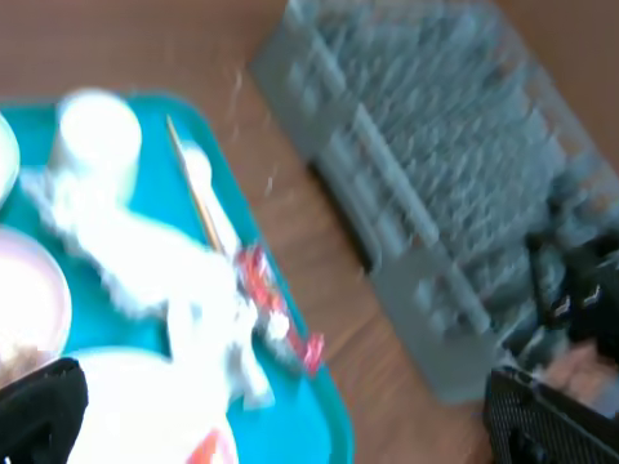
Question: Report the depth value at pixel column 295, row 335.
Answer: roughly 0.38 metres

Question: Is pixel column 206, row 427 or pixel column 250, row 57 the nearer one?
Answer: pixel column 206, row 427

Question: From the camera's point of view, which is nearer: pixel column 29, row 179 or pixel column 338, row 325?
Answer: pixel column 29, row 179

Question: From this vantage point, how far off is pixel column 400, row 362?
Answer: roughly 0.46 metres

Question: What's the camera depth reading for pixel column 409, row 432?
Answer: roughly 0.43 metres

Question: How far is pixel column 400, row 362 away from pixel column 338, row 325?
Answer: roughly 0.09 metres

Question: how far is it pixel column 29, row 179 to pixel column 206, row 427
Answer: roughly 0.23 metres

